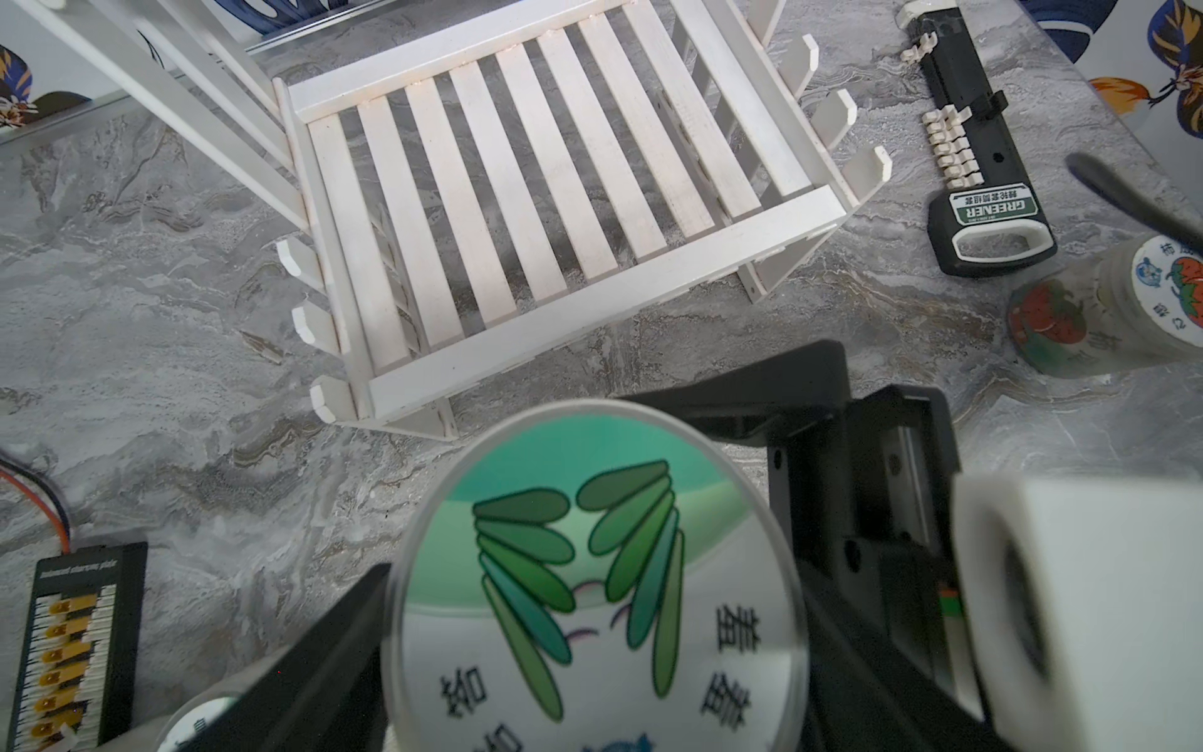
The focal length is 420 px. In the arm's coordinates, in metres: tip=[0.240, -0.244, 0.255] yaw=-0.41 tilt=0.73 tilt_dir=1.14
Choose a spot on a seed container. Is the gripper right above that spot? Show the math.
Seed container: at (599, 585)
Where the gripper would land: (592, 591)
Offset right in the image ~ 0.001 m
Offset up in the image ~ 0.005 m
Image right, in the arm's axes = (cos(yaw), sin(yaw)) = (cos(-0.41), sin(-0.41)) = (0.917, -0.399)
Image up, in the arm's axes = (-sin(yaw), cos(yaw)) = (0.399, 0.917)
Move = offset right * image right + offset up * image up = 0.001 * (0.917, -0.399) + 0.005 * (0.399, 0.917) = (0.003, 0.004) m
Target = tip + move = (0.240, -0.244) + (0.003, 0.004) = (0.243, -0.240) m
Distance to move = sqrt(0.003**2 + 0.004**2) = 0.005 m
Lined up (within 0.02 m)? 0.005 < 0.02, so yes
